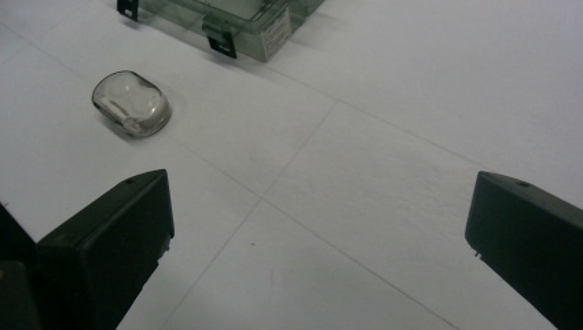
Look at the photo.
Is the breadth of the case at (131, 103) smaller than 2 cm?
No
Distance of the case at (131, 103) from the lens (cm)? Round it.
About 22 cm from the camera.
